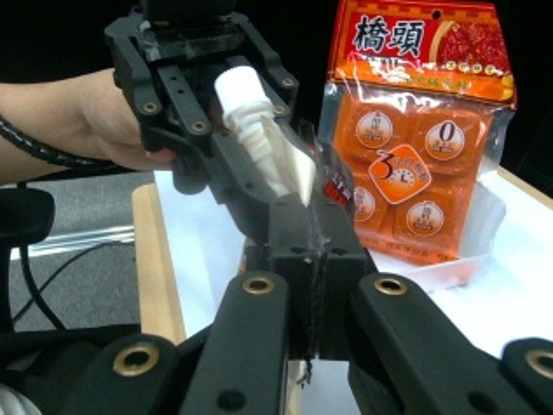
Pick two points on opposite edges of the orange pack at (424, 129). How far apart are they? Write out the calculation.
True size ≈ 17.6 cm
Edges: (323, 114), (501, 141)
Size in the image = √((501 - 323)² + (141 - 114)²) = 180 px
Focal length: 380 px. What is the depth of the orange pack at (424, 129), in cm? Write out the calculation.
Distance = focal length × true size / size in the image = 380 × 17.6 / 180 = 37.2 cm
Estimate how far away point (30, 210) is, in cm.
42.5
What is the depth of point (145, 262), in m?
0.44
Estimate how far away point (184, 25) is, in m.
0.20
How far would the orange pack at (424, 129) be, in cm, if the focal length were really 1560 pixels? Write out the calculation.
Distance = focal length × true size / size in the image = 1560 × 17.6 / 180 = 152.5 cm
